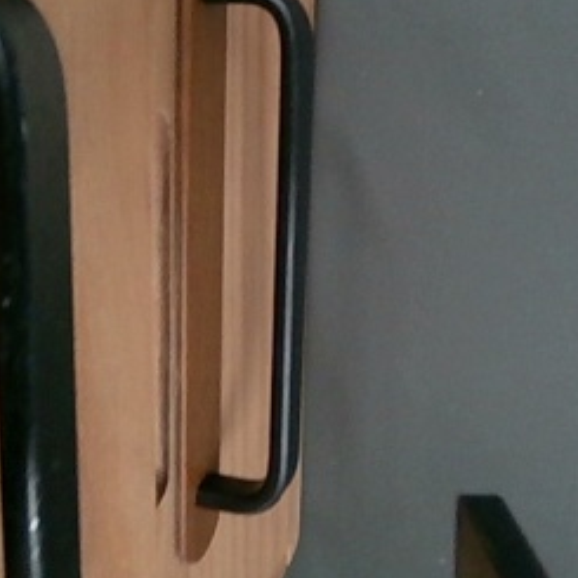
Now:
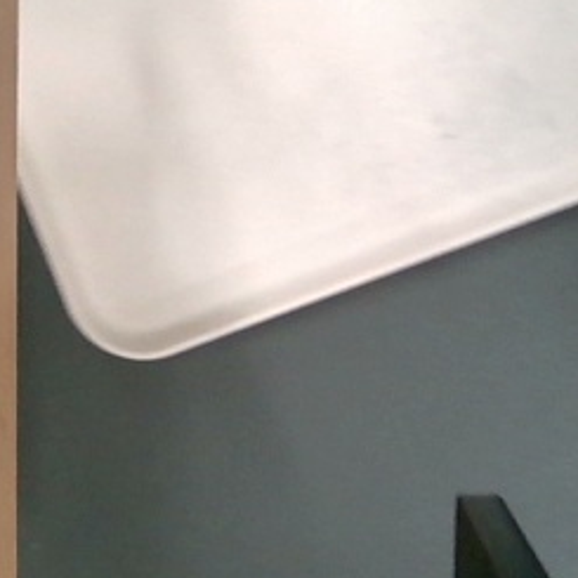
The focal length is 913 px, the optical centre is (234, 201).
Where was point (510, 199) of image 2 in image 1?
out of view
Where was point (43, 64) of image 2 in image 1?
out of view
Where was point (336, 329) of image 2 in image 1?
out of view
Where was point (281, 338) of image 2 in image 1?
out of view
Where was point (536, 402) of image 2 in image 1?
out of view
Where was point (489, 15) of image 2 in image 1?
out of view
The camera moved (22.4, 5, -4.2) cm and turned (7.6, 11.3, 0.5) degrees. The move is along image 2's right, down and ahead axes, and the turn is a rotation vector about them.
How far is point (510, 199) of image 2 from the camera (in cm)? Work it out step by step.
In image 1: out of view, so can't triangulate
Depth by eye: about 38.2 cm
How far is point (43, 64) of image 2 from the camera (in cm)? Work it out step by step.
In image 1: out of view, so can't triangulate
Depth by eye: about 41.1 cm
